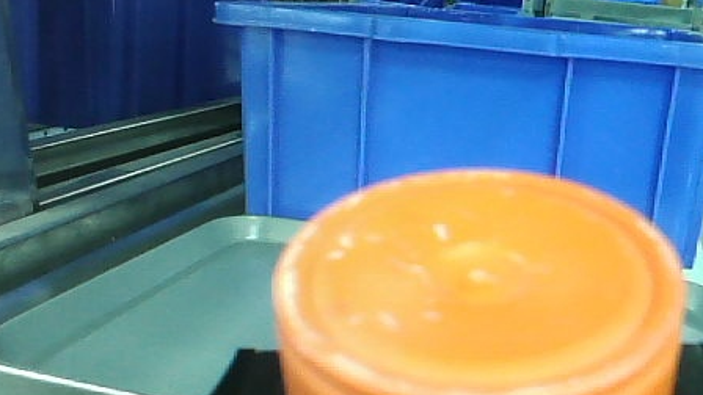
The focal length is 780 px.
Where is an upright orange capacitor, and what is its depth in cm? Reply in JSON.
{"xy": [480, 306], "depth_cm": 8.0}
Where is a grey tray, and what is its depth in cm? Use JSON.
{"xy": [138, 306], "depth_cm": 43.9}
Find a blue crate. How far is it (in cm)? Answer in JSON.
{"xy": [484, 102], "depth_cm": 52.2}
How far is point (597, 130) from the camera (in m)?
0.514
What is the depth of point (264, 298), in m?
0.467
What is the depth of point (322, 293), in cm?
8.1
